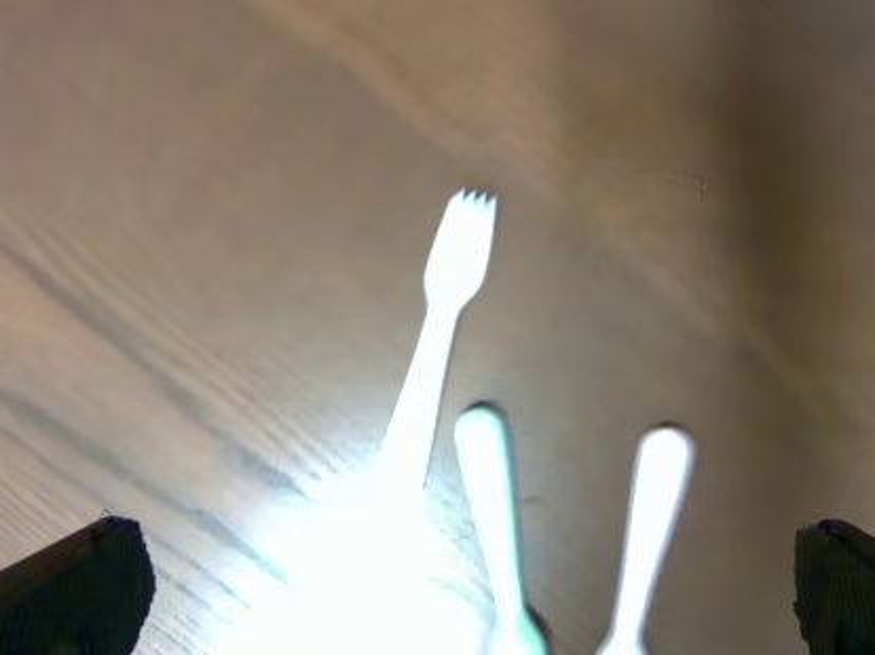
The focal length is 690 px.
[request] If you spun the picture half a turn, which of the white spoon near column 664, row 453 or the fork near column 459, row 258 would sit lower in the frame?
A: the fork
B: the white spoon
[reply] A
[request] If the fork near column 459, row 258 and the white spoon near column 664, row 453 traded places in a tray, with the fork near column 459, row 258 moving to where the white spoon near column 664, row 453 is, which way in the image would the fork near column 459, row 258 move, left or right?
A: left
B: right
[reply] B
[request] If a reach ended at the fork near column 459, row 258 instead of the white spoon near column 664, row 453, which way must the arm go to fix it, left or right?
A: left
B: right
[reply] B
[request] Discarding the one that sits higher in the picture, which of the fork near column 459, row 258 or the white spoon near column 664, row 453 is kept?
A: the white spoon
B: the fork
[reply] A
